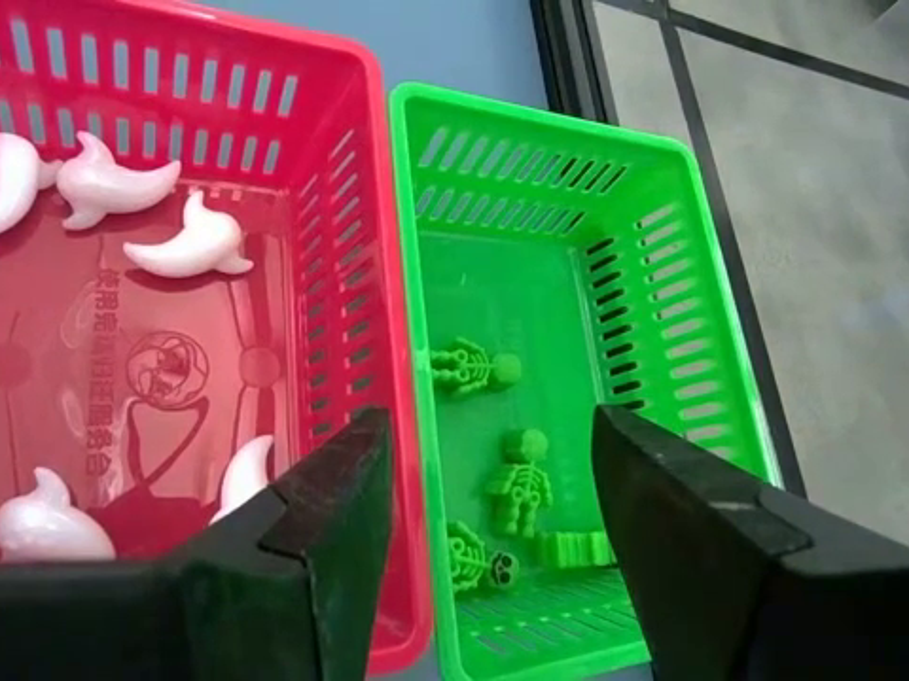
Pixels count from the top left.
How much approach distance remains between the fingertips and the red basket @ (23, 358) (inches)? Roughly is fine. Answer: 2 inches.
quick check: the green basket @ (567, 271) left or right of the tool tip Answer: Right.
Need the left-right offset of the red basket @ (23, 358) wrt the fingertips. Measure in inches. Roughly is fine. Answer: Left by 4 inches.
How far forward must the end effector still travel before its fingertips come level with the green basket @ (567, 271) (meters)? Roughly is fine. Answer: 0.14 meters.
